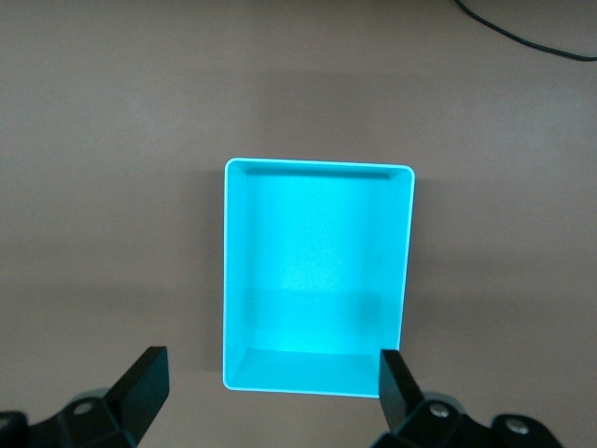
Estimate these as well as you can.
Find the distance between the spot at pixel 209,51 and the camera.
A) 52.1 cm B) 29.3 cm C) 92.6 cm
A) 52.1 cm
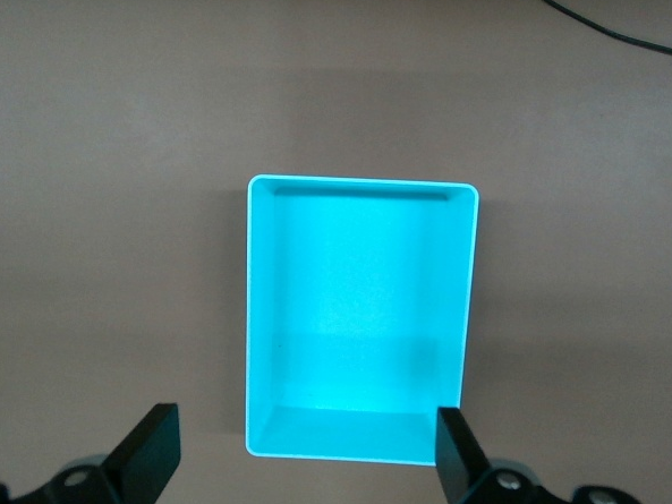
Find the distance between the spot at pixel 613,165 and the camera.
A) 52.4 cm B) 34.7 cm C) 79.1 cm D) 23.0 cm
A) 52.4 cm
